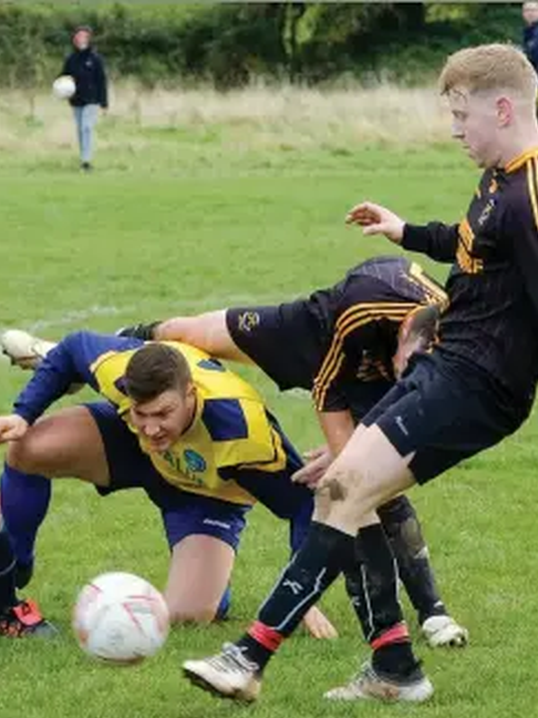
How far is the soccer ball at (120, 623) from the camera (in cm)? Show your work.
Edges: (72, 618), (170, 618)
Real size ≈ 30.3 cm
Apparent size = 170 - 72 = 98 px
Focal length ≈ 2000 px
Distance = focal length · real size / apparent size = 2000 · 30.3 / 98 = 618.4 cm
